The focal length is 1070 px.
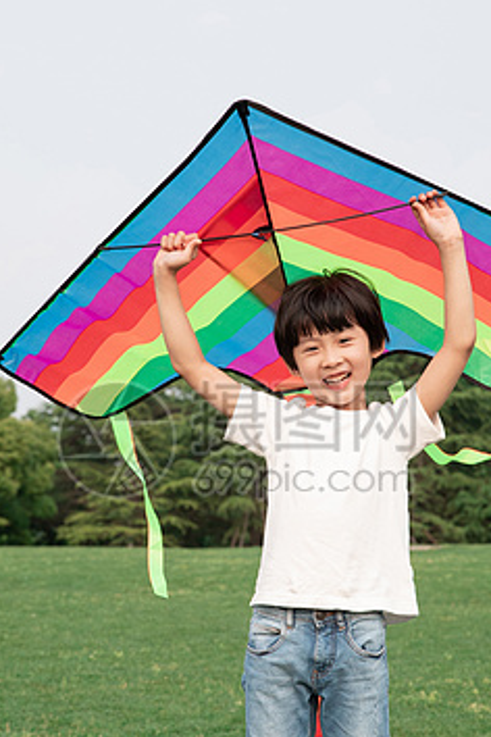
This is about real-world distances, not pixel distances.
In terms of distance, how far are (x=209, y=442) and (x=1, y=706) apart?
102 ft

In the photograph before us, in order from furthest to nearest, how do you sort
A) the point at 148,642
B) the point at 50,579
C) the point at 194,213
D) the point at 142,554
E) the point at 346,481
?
the point at 142,554 > the point at 50,579 > the point at 148,642 > the point at 194,213 > the point at 346,481

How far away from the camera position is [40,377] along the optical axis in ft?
13.3

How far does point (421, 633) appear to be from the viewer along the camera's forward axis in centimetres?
1022

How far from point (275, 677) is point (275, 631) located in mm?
122

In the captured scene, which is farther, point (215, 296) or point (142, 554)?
point (142, 554)

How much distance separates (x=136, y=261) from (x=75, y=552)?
16.5m

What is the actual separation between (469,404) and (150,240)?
35.5m

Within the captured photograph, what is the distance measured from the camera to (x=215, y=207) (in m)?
3.65

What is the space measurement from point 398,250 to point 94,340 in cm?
116

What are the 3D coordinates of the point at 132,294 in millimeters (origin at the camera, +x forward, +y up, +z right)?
(3869, 263, -406)

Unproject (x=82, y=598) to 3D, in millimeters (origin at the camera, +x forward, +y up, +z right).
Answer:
(13302, -2882, -2050)

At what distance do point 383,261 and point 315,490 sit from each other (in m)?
1.11

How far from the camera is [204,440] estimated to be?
3706cm

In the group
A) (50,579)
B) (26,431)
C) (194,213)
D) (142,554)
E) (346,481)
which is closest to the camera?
(346,481)

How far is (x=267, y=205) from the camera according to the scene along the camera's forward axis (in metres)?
3.63

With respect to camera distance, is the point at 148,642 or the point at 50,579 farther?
the point at 50,579

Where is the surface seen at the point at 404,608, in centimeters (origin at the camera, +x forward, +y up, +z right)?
(286, -65, 43)

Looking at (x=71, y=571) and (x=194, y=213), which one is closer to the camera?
(x=194, y=213)

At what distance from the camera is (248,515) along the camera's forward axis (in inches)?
1554

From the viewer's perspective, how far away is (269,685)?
2.81m

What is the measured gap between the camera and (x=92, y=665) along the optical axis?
860 cm

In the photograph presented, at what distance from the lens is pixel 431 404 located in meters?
3.01
